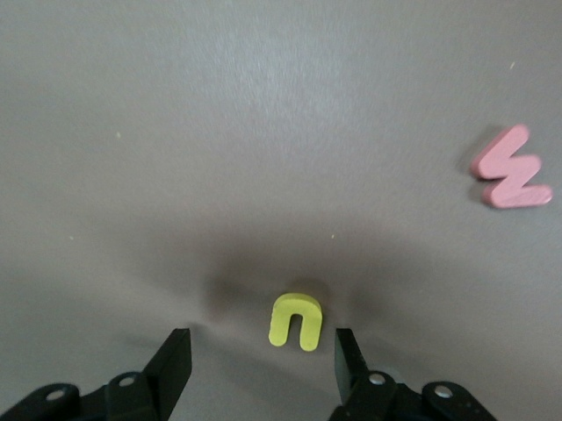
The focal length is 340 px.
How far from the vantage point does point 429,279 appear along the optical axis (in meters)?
0.157

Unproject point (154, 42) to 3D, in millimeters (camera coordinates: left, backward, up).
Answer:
(56, -148, 75)

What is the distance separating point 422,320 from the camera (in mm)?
159

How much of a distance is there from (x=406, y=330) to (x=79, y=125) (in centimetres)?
17.9

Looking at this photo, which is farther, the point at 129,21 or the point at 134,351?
the point at 134,351

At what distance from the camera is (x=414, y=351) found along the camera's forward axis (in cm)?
16.2

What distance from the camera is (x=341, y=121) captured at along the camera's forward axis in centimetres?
14.9

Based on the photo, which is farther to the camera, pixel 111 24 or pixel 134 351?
pixel 134 351

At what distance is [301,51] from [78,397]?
0.153 meters

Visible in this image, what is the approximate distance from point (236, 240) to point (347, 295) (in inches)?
2.27

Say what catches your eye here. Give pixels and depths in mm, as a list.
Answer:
- yellow arch letter [296, 304]: 154 mm

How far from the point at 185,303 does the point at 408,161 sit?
4.84 inches

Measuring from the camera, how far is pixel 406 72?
5.71 inches

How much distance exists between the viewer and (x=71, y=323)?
167 millimetres

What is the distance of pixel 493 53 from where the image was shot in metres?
0.143

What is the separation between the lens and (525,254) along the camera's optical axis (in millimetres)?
153

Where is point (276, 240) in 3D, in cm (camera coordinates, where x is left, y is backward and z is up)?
(0.3, -15.7, -1.2)
